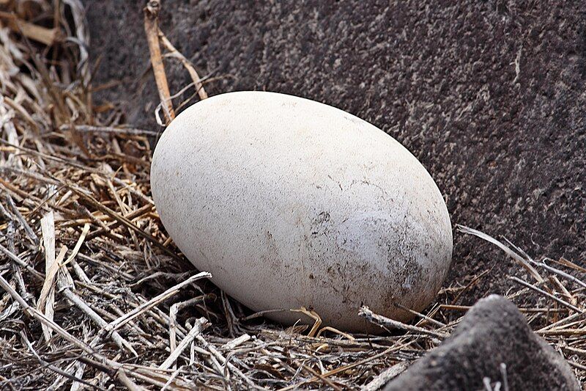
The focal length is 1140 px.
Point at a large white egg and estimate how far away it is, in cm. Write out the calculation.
Location: (300, 208)
Endpoints: (157, 147), (447, 270)
Size in pixels = √((447 - 157)² + (270 - 147)²) = 315 px
True size ≈ 10.4 cm
Distance = focal length · true size / size in pixels = 1140 · 10.4 / 315 = 37.6 cm
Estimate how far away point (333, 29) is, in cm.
46.6
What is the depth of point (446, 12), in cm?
43.2
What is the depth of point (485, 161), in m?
0.42
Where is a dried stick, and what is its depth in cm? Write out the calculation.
Location: (153, 302)
Endpoints: (103, 331), (207, 272)
Size in pixels = √((207 - 103)² + (331 - 272)²) = 120 px
True size ≈ 3.8 cm
Distance = focal length · true size / size in pixels = 1140 · 3.8 / 120 = 36.1 cm
